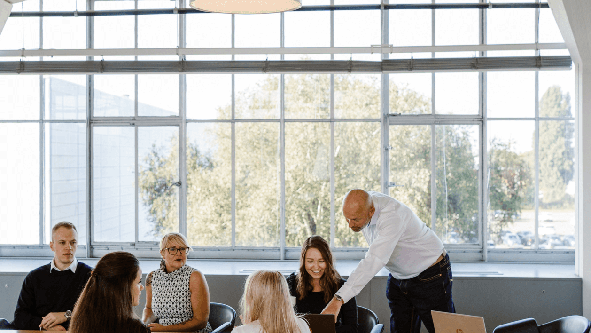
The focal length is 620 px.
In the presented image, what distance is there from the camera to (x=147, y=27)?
8.38 metres

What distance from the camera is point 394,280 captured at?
5.59 meters

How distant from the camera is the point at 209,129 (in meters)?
8.33

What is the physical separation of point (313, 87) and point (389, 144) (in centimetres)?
126

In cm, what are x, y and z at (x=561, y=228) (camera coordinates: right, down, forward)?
(340, 79, 822)

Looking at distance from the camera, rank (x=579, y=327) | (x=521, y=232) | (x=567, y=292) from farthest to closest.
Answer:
(x=521, y=232) > (x=567, y=292) > (x=579, y=327)

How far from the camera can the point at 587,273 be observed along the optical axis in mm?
6840

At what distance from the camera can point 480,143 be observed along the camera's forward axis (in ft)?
27.1

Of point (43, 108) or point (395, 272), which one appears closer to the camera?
point (395, 272)

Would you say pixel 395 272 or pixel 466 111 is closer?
pixel 395 272

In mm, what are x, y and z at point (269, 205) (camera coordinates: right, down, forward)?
(-356, 521, 8327)

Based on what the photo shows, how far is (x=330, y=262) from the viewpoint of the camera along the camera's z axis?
4892mm

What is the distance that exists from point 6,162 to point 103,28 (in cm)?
229

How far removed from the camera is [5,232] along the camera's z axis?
328 inches

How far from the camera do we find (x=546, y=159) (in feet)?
26.9

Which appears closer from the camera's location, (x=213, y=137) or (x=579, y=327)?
(x=579, y=327)

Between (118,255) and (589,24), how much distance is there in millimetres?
5558

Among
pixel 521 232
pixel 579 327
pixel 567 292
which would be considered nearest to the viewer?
pixel 579 327

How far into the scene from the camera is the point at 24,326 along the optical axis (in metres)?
4.81

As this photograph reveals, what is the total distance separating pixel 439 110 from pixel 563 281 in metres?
2.59

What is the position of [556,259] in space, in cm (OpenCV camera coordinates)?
(333, 119, 820)

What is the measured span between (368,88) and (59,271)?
15.6 ft

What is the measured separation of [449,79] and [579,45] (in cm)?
182
